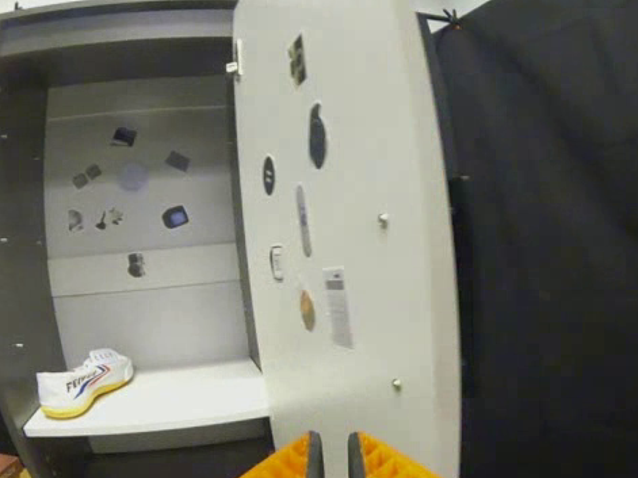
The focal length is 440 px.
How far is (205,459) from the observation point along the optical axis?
2.085ft

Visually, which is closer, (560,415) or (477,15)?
(560,415)

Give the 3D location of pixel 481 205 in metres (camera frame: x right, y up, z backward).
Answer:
(0.455, 0.112, -1.188)

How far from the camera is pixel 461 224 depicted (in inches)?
48.32

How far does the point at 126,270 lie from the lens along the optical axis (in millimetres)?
722

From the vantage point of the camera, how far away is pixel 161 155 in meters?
0.77

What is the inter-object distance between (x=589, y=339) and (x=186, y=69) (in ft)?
3.50

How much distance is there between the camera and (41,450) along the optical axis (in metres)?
0.43

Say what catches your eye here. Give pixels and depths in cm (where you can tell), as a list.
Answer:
- open cabinet door [343, 153]
- shelf [159, 405]: 51.2 cm
- shoe cabinet [11, 224]: 51.6 cm

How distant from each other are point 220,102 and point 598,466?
128.8 cm

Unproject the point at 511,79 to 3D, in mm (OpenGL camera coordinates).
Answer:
(506, 493, -1034)

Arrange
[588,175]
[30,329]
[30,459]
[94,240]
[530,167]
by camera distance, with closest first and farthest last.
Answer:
[30,459] < [30,329] < [94,240] < [588,175] < [530,167]

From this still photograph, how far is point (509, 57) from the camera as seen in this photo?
3.359ft

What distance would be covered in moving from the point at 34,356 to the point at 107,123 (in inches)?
19.09

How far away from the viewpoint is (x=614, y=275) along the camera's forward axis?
816 millimetres

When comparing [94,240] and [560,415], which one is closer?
[94,240]

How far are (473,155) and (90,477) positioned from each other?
1.26 m

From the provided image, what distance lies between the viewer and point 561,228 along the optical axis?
946 millimetres
